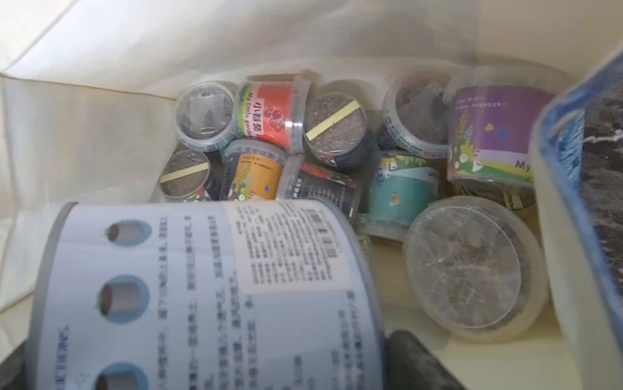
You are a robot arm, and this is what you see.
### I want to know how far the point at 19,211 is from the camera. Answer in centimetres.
17.8 centimetres

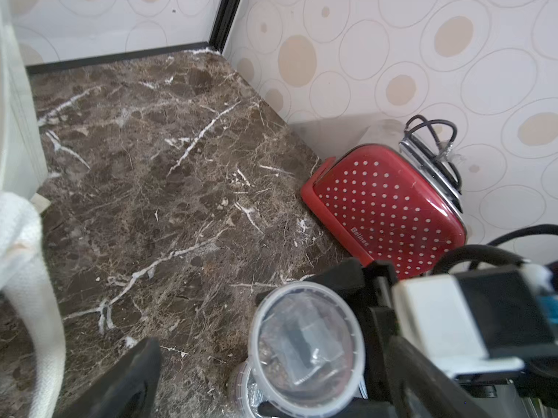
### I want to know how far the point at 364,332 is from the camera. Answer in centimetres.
17.6 centimetres

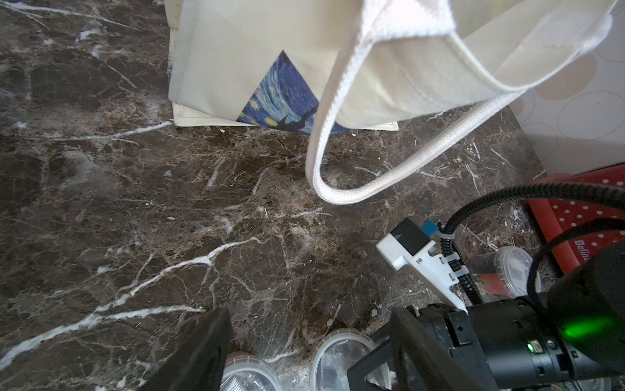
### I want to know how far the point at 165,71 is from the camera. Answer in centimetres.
28.9 centimetres

